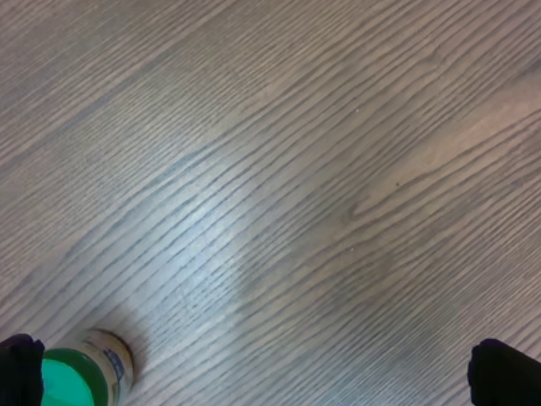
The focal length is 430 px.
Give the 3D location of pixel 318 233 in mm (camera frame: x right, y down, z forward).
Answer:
(40, 25, 359)

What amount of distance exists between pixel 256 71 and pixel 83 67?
0.149 metres

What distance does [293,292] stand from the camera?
35.5 cm

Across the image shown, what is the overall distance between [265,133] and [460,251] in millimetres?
193

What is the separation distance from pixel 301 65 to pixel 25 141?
24.4cm

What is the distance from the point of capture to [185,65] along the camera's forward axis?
0.366 metres

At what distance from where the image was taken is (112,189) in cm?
35.6

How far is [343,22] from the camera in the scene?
0.373m

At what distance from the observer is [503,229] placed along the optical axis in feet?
1.194

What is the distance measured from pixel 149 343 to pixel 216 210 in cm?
12.2

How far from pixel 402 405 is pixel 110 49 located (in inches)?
15.29

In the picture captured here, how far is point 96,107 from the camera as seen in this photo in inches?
14.21

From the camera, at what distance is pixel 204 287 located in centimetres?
35.3

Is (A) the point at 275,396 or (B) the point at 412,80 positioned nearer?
(A) the point at 275,396

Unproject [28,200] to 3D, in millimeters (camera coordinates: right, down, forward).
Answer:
(-203, -2, 354)

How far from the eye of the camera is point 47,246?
0.351 meters

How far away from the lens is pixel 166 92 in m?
0.364

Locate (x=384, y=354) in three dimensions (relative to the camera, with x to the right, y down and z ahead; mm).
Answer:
(94, 125, 353)

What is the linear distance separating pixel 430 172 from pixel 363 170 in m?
0.058
